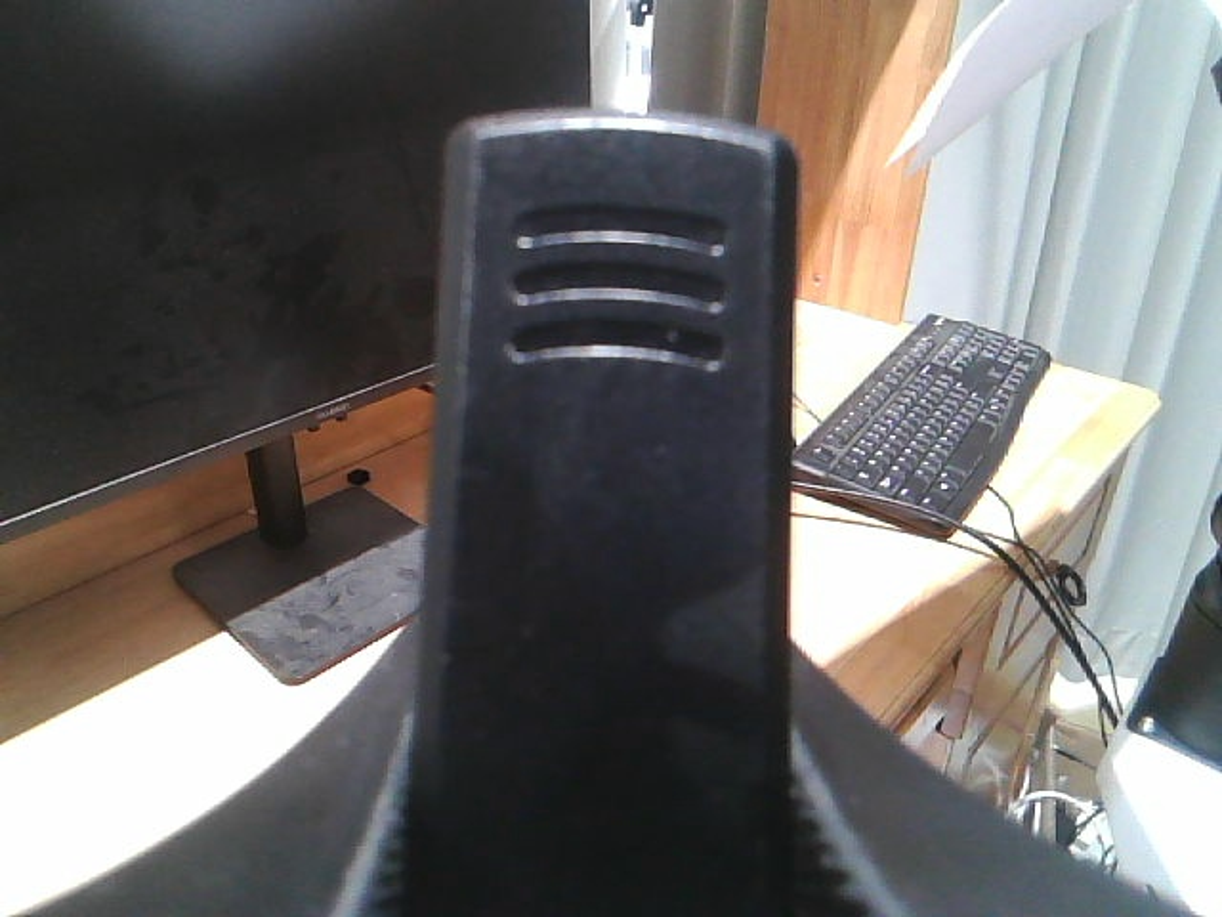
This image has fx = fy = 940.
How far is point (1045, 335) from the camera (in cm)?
150.7
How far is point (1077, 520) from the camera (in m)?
0.962
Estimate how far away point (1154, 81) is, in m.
1.294
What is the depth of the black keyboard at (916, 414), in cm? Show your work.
Physical size ≈ 15.5 cm
Endpoints: (857, 386), (1003, 457)
Apparent size = √((1003 - 857)² + (457 - 386)²) = 162 px
Distance from the camera = focal length · physical size / apparent size = 940 · 15.5 / 162 = 89.9 cm
